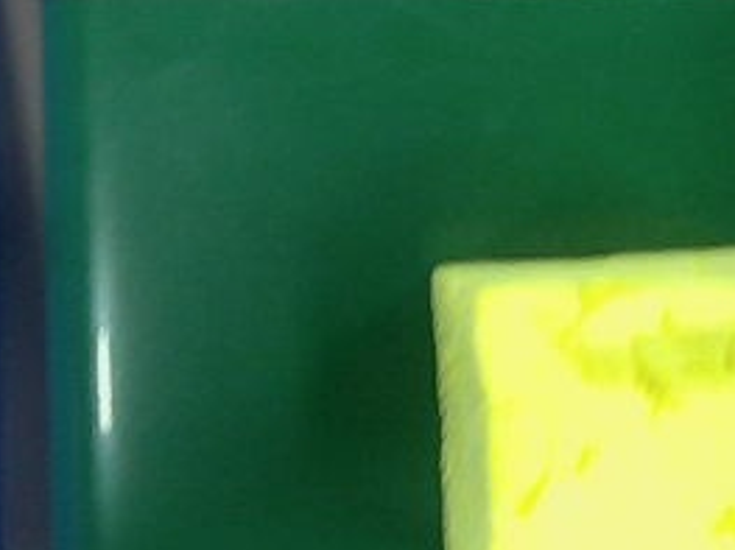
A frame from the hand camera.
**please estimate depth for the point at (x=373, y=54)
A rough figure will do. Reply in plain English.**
The camera is 26 centimetres from the point at (x=373, y=54).

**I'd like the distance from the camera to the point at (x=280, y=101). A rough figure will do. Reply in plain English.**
26 centimetres from the camera.

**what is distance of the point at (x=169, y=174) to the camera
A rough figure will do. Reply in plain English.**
Its depth is about 26 centimetres.

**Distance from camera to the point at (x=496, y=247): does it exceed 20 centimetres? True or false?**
True

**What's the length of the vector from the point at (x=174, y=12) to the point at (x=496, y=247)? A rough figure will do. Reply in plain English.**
8 centimetres or so.

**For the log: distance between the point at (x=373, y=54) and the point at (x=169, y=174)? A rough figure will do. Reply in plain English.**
Roughly 5 centimetres in a straight line.

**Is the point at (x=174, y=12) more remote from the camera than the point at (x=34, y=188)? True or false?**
False

